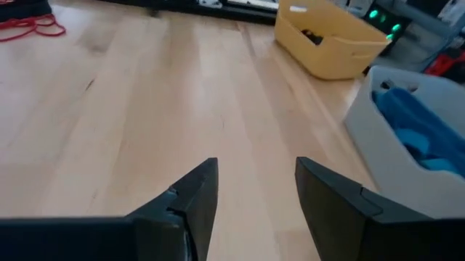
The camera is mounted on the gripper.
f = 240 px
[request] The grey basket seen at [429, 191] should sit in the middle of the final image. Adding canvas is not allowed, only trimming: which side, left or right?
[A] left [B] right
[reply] A
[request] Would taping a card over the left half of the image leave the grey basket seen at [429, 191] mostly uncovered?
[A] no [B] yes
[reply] B
